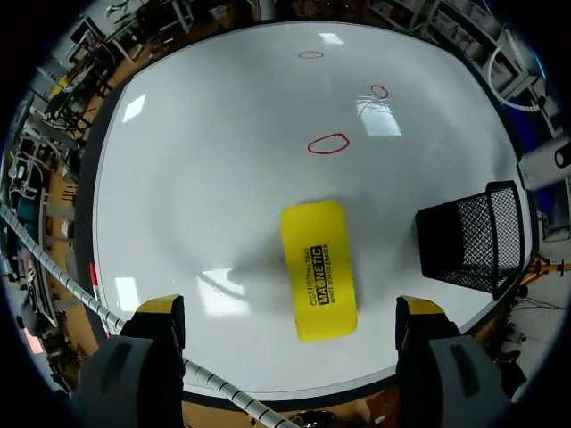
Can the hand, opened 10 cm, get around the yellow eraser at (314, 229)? yes
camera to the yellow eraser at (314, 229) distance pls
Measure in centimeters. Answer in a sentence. In camera coordinates, the yellow eraser at (314, 229) has a depth of 14.1 cm.
